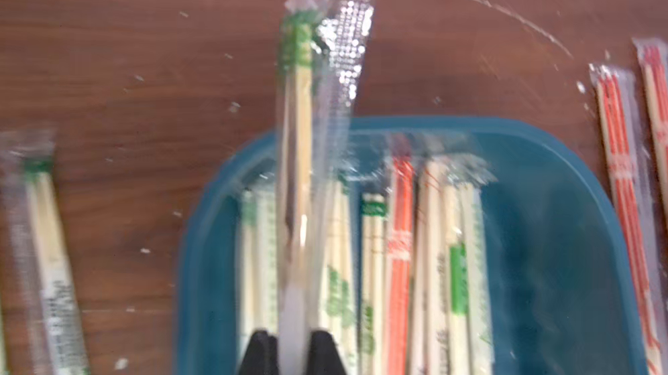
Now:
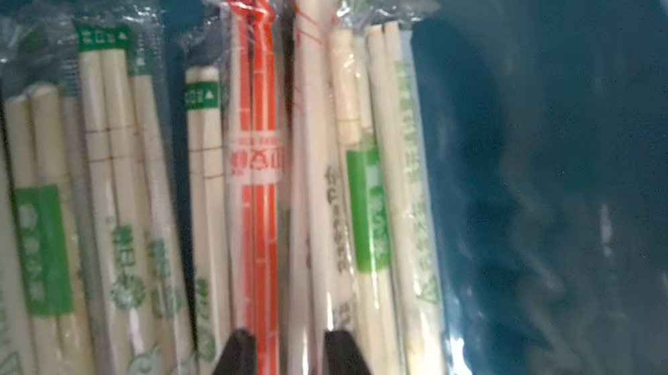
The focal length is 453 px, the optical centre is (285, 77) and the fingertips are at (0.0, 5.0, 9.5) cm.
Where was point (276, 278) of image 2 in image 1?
[406, 312]
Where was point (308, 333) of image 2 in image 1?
[422, 346]
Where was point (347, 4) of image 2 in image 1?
[453, 174]
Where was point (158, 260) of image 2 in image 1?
[346, 293]
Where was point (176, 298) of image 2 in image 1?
[351, 317]
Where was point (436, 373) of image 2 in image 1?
out of view
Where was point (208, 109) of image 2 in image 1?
[377, 216]
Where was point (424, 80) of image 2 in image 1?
[487, 215]
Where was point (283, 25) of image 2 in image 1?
[416, 180]
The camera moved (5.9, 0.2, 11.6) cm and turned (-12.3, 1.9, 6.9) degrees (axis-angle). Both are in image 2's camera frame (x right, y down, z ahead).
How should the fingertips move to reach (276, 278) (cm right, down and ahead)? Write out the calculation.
In image 1: (406, 312)
Lens distortion: small
Corrected for the turn = (406, 312) rotated by (12.3, -1.9, -6.9) degrees = (401, 185)
Parallax in x = 401 - 276 = 125 px
Pixels from centre = 401 - 285 = 116 px
Depth = (focal length * move right - pixels from centre * move ahead) / parallax = (453 * 5.9 - 116 * 11.6) / 125 = (2672.7 - 1345.6) / 125 = 1327.1 / 125 = 10.6 cm
Right of the camera: about -0.2 cm
Down from the camera: about 4.4 cm
From the fingertips = (right, down, depth) - fingertips = (-0.2, 4.4, 10.6) - (0.0, 5.0, 9.5) = (-0.2, -0.6, 1.1) cm
Would closing now pinch that exact spot? maybe
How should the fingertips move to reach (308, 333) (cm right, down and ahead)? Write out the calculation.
In image 1: (422, 346)
Lens distortion: small, but non-square pixels can throw off triangulation
Estimated depth: about 10.2 cm
Right of the camera: about 0.5 cm
Down from the camera: about 5.4 cm
From the fingertips = (right, down, depth) - fingertips = (0.5, 5.4, 10.2) - (0.0, 5.0, 9.5) = (0.5, 0.4, 0.7) cm
Would closing now pinch that exact spot? yes
